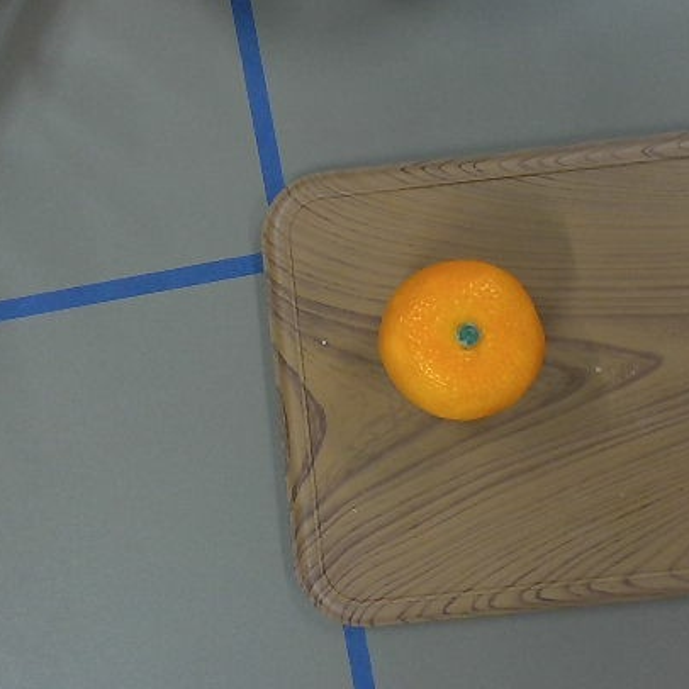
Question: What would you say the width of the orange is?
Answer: 6.8 centimetres

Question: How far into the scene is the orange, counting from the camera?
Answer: 32.8 centimetres

